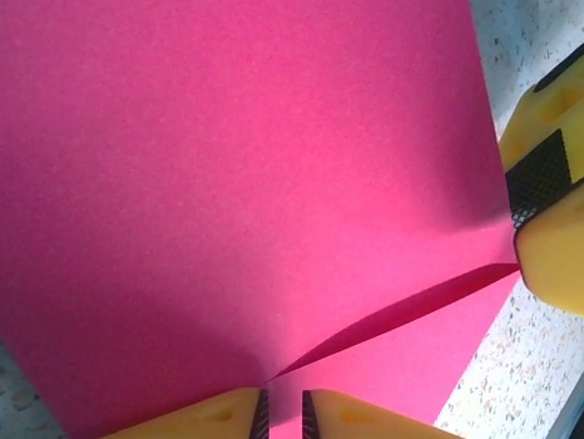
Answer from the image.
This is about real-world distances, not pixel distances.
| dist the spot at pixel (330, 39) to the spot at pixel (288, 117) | 1.7 cm |
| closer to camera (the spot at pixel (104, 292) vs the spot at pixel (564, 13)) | The spot at pixel (104, 292) |
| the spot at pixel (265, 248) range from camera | 8.7 cm |
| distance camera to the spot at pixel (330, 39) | 9.0 cm |
